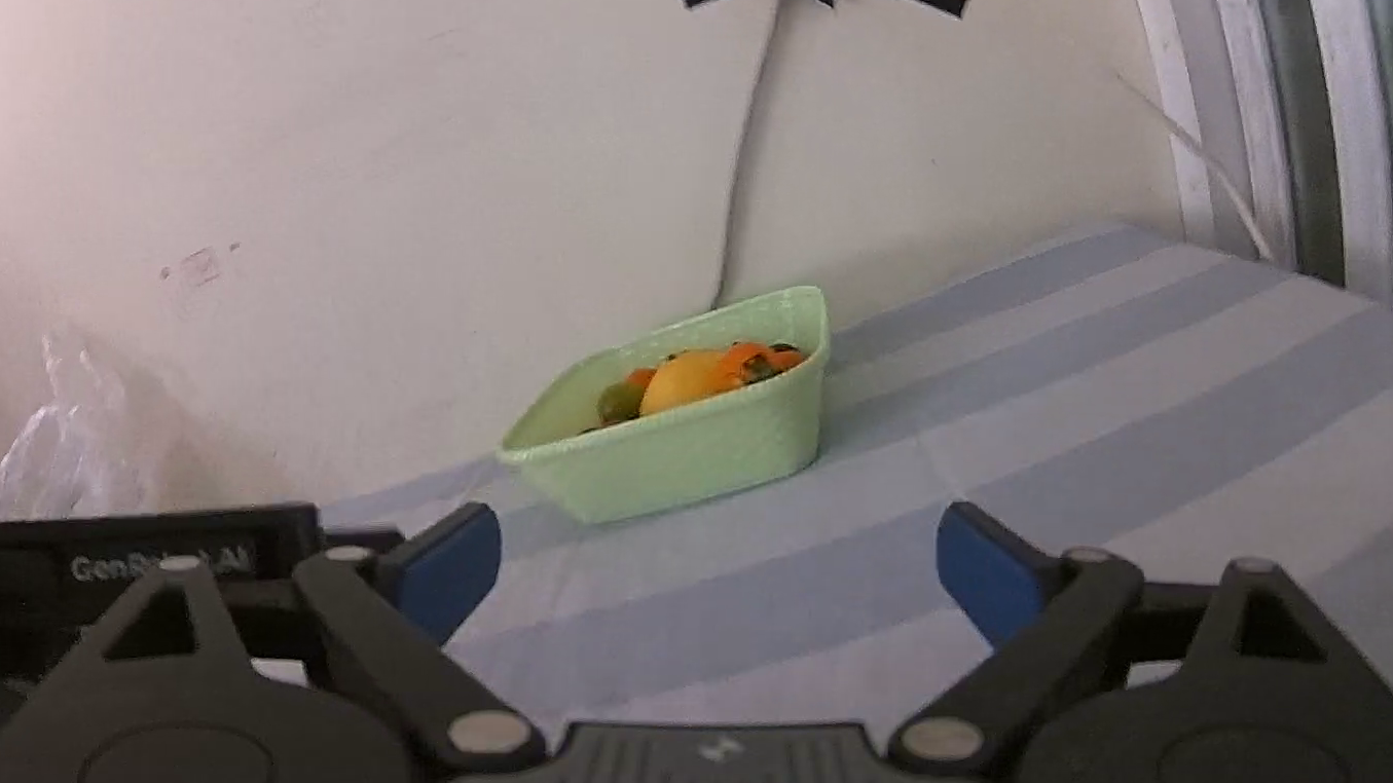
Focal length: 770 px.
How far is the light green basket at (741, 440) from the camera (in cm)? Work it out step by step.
Actual size ≈ 15.2 cm
Edge pixels: (517, 469), (824, 368)
Size in pixels = √((824 − 517)² + (469 − 368)²) = 323 px
Distance = focal length × actual size / size in pixels = 770 × 15.2 / 323 = 36.2 cm
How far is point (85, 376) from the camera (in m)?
0.489
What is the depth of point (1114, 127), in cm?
50.9
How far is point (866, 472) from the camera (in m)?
0.329
